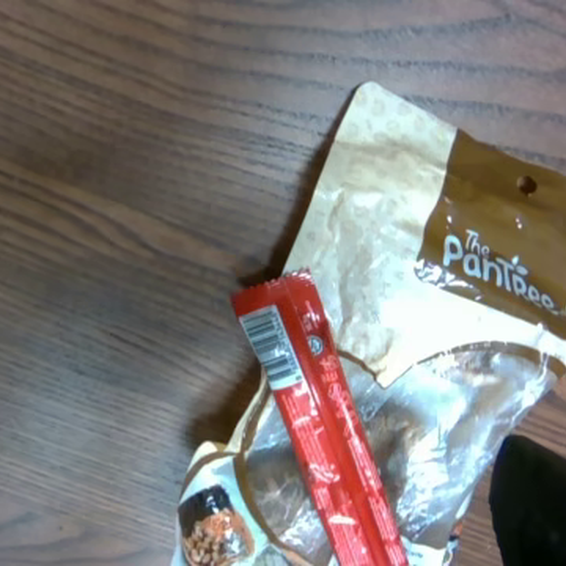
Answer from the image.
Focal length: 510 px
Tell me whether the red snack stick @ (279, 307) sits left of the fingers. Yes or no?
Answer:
no
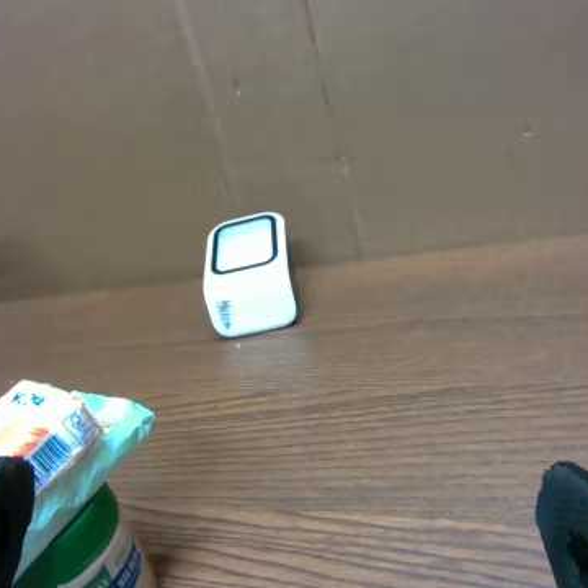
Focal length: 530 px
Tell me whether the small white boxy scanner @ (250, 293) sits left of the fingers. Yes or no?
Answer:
yes
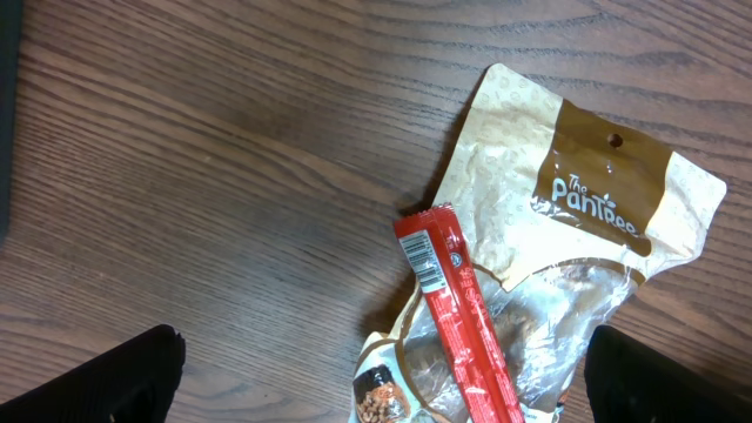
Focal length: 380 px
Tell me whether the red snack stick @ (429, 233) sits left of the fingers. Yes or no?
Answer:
no
